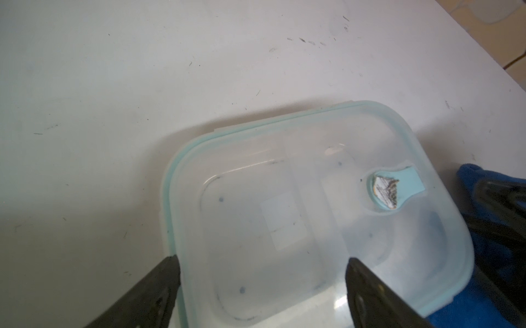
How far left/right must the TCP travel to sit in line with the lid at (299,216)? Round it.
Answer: Approximately 4 cm to the right.
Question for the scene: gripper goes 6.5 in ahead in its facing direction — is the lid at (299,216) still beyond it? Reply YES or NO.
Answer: NO
